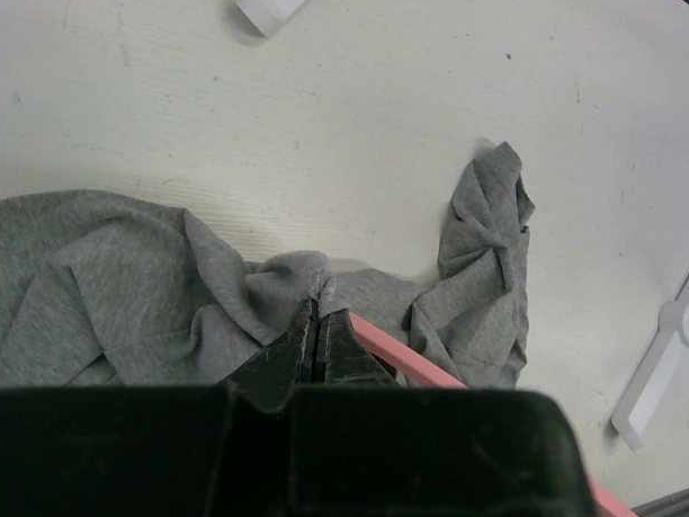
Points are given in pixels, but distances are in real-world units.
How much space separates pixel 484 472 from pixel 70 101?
0.298 meters

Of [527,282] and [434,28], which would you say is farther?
[527,282]

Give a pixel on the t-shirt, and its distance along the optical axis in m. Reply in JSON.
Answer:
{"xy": [158, 292], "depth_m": 0.240}

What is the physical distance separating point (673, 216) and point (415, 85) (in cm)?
43.9

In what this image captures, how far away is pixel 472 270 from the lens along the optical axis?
1.177 ft

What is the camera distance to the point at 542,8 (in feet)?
1.514

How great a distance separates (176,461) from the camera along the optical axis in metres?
0.031

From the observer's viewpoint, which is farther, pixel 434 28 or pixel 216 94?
pixel 434 28

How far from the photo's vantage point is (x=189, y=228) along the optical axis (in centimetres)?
25.8

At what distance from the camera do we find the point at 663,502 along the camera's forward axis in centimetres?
55.9

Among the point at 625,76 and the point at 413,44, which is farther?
the point at 625,76

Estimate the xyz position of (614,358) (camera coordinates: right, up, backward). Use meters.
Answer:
(0.312, -0.116, -0.509)

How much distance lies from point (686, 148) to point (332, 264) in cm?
57.2

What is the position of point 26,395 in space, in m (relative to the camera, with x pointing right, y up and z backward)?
(-0.025, -0.011, -0.034)

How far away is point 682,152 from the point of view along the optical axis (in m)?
0.600

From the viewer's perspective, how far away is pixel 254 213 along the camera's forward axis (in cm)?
30.5

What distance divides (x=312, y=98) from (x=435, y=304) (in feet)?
0.598

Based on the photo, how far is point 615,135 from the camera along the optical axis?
52.1 cm
